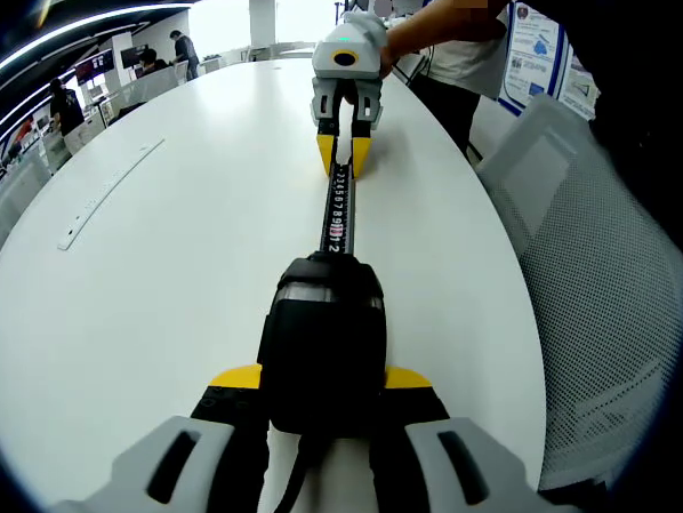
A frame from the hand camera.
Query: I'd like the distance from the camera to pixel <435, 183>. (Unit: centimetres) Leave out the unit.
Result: 28.4
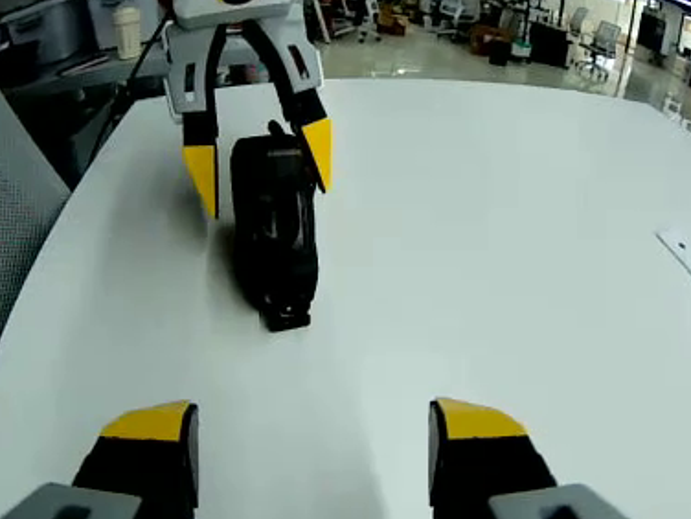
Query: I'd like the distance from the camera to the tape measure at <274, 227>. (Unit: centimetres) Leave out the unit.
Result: 20.1
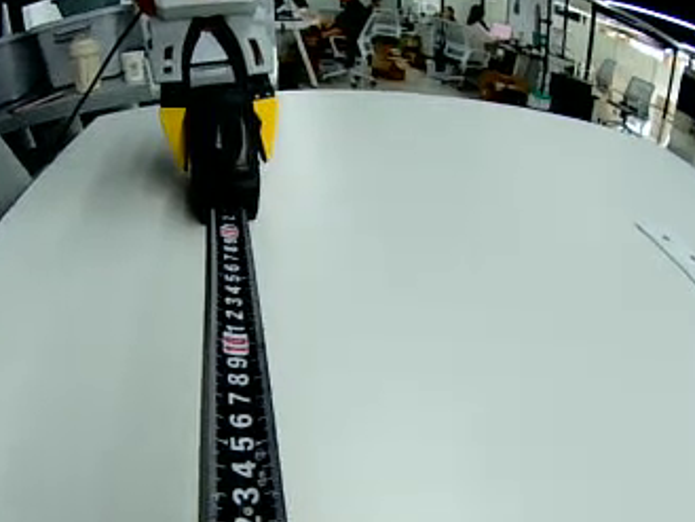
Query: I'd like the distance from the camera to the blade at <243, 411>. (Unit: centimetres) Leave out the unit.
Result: 15.0
